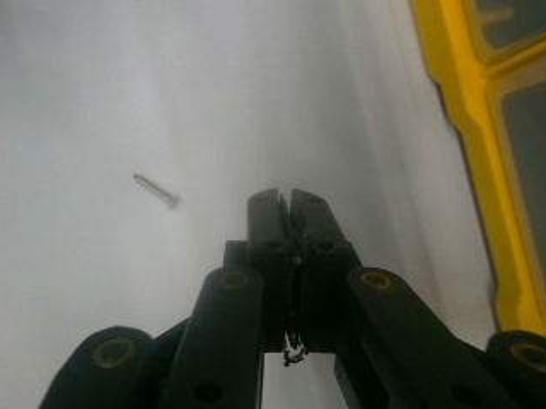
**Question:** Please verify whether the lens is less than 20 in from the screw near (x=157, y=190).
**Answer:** yes

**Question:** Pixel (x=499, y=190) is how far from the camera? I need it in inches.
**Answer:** 6.9 in

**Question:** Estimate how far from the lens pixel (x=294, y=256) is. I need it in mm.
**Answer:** 83 mm

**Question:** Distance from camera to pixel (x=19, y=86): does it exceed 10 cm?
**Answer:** yes

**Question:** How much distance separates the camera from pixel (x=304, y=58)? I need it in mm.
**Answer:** 186 mm

